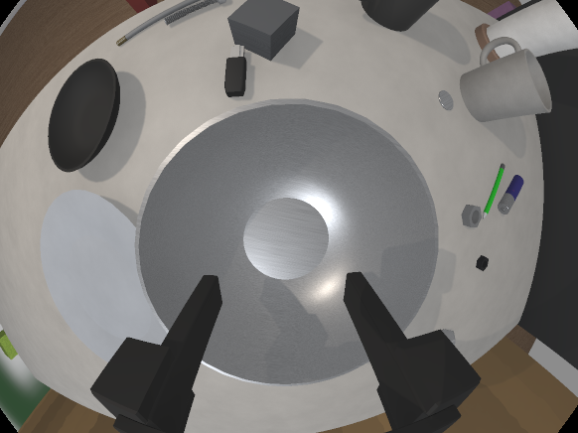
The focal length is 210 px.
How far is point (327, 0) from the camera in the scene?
146 millimetres

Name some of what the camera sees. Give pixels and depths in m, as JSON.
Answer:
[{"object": "plate", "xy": [95, 273], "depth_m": 0.178}, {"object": "cube", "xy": [264, 24], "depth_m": 0.116}, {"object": "bowl", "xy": [286, 235], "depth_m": 0.185}, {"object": "bolt", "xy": [197, 7], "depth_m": 0.131}, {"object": "plug", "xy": [235, 72], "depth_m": 0.147}, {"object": "nut", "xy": [468, 214], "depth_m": 0.189}]

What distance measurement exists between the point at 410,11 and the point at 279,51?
0.143 metres

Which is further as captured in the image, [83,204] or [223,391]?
[223,391]

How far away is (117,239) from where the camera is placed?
0.553ft

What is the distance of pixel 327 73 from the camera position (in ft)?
0.541

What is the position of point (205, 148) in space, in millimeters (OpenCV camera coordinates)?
(-48, -39, 112)

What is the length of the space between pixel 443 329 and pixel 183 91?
0.440 metres

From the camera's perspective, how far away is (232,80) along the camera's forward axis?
0.148 meters

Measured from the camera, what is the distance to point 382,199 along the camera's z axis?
0.147 metres

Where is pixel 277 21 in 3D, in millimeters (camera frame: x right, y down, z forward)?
(-8, -149, 116)

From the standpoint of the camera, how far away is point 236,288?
7.01 inches

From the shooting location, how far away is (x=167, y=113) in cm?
16.1

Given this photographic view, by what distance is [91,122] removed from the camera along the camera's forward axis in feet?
0.485

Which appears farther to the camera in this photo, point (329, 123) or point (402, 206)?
point (402, 206)

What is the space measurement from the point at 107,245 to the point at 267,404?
307mm

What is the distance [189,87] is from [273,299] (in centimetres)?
21.1

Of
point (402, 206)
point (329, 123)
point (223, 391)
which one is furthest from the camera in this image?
point (223, 391)
